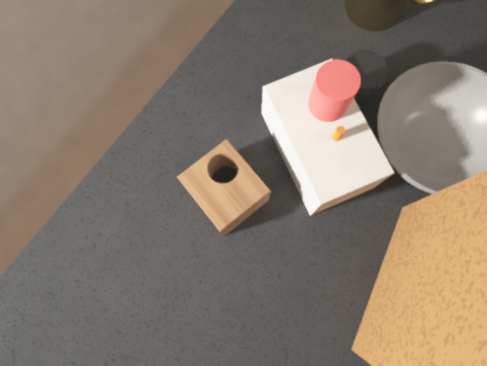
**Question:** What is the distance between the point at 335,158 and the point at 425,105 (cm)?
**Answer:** 14.4 cm

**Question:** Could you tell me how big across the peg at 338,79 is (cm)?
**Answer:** 3.6 cm

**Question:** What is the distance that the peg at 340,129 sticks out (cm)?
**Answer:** 1.8 cm

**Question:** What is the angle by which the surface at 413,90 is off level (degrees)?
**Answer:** 54 degrees

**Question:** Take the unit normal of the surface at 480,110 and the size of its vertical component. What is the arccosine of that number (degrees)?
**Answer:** 53 degrees

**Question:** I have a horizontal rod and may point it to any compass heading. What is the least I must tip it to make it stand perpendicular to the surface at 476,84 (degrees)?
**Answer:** 24 degrees

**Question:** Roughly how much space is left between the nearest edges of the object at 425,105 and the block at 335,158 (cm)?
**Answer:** 0.8 cm

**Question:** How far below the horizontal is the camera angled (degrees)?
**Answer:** 76 degrees

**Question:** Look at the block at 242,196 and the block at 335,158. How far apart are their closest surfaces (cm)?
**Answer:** 3.2 cm

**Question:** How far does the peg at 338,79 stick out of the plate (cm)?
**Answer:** 4.4 cm

